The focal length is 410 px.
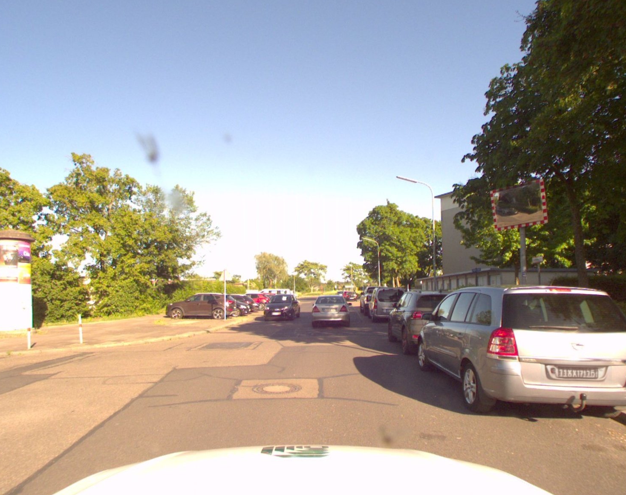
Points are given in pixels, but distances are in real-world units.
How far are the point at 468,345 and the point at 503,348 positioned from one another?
62 cm

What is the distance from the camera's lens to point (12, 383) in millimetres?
7307

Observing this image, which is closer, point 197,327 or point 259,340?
point 259,340

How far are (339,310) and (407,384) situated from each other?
35.8ft

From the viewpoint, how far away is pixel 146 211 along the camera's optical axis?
32807 mm

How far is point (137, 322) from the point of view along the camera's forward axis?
864 inches

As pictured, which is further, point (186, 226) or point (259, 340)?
point (186, 226)

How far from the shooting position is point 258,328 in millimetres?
18102

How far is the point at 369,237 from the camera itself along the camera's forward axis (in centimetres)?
6213

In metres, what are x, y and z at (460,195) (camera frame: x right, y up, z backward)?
(4.85, 1.64, -14.31)

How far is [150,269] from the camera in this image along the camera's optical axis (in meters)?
28.2

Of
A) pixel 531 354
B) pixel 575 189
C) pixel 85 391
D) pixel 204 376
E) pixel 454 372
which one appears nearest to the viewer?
pixel 531 354

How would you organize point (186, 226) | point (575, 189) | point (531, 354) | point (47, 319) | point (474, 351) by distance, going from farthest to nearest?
point (186, 226), point (47, 319), point (575, 189), point (474, 351), point (531, 354)

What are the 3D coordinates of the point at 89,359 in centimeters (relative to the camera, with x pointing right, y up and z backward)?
(-583, -287, -1020)

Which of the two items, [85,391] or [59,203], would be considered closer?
[85,391]

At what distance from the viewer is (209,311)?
25.0m

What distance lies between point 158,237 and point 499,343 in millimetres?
27304

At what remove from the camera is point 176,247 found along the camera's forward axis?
31.3 meters

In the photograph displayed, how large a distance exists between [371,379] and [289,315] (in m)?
16.4

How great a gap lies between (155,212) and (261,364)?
26.3 meters

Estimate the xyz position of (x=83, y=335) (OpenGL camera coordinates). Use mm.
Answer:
(-9085, -3425, -15563)

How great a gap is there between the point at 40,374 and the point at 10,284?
9660mm

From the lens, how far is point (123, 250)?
2580cm
